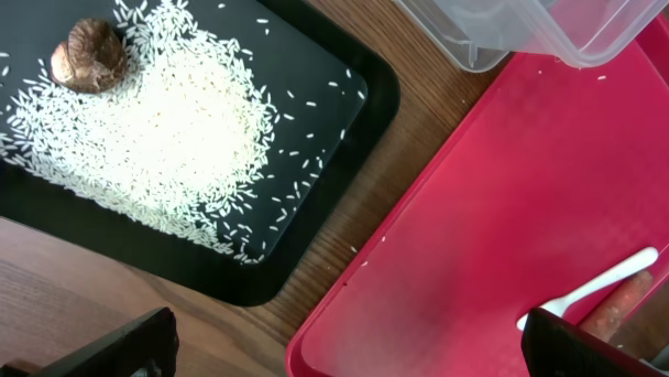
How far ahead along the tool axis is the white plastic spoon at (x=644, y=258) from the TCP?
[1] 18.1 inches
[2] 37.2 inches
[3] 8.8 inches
3
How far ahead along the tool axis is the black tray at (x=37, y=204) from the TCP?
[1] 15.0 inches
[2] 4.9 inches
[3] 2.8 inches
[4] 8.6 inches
2
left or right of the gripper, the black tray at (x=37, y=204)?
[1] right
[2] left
2
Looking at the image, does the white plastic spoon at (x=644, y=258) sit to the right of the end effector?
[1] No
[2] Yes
2
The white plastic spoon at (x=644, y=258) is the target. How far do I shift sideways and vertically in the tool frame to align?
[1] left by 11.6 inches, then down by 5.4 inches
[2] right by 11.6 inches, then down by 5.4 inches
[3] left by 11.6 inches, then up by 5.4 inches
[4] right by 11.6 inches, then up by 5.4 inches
2
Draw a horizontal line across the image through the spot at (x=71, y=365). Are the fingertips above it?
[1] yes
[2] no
1
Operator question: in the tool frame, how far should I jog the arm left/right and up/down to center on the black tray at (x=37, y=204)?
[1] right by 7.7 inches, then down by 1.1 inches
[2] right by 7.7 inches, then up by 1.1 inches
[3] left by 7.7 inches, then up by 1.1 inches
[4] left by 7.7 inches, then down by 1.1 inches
4
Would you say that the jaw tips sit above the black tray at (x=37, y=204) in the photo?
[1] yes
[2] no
2
